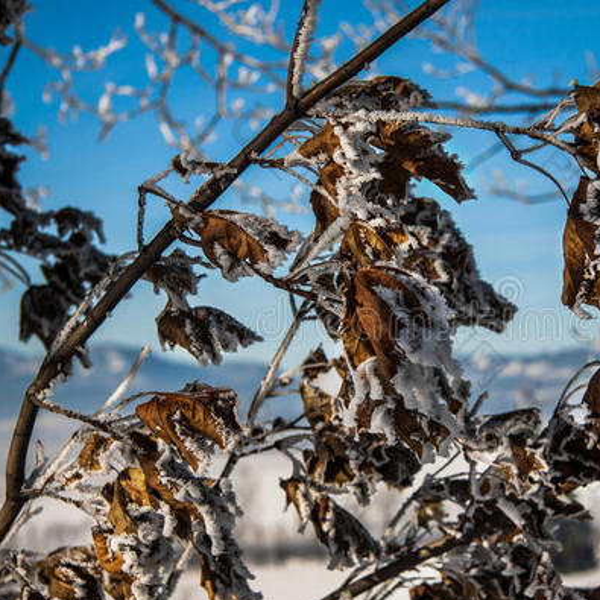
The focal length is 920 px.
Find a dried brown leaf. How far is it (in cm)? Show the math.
Position in the image: (192, 418)
Edge pixels: (135, 415), (237, 420)
Size in pixels = √((237 - 135)² + (420 - 415)²) = 102 px
Physical size ≈ 5.5 cm
Depth = focal length × physical size / size in pixels = 920 × 5.5 / 102 = 49.6 cm
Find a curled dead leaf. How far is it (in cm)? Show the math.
Position in the image: (245, 242)
Edge pixels: (199, 234), (290, 251)
Size in pixels = √((290 - 199)² + (251 - 234)²) = 93 px
Physical size ≈ 4.8 cm
Depth = focal length × physical size / size in pixels = 920 × 4.8 / 93 = 47.5 cm
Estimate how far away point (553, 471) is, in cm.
59.5
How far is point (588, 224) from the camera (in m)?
0.45
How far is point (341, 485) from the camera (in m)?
0.69
